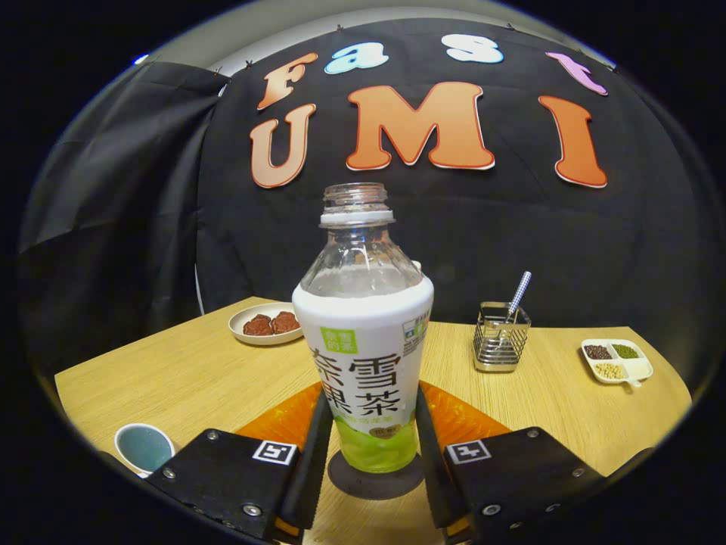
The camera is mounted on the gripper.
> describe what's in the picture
A gripper is around an open drink bottle with a white and green label, with a dish of reddish-brown food, a metal basket, a cup and a divided dish nearby, and Fast UMI letters on a black curtain behind.
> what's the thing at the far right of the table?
small white divided dish with beans or grains
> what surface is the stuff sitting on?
light wood tabletop
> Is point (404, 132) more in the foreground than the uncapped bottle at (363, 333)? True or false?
False.
